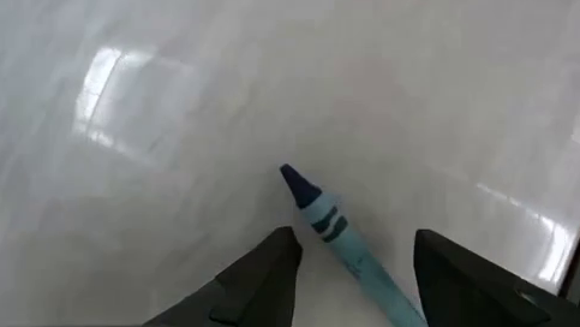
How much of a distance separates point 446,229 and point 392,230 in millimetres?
17

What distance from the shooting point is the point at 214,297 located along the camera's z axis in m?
0.068

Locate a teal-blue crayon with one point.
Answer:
[333,221]

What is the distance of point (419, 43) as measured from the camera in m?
0.109

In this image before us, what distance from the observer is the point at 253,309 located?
66 mm

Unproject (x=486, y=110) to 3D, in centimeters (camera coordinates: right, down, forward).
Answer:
(5.8, -1.6, 11.2)

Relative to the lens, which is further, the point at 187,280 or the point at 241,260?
the point at 187,280

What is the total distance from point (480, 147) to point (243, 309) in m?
0.086

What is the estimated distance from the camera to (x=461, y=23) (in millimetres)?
110

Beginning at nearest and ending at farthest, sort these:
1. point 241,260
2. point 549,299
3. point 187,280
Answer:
point 549,299 < point 241,260 < point 187,280

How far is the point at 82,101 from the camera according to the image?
0.331 ft

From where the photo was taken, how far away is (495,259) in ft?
0.377

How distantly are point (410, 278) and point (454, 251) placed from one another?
2.9 cm

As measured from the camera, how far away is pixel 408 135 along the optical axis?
4.32 inches

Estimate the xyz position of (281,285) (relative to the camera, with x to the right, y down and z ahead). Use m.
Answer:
(-0.002, 0.027, 0.085)

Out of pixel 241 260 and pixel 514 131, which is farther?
pixel 514 131

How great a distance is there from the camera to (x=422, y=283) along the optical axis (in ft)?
0.310
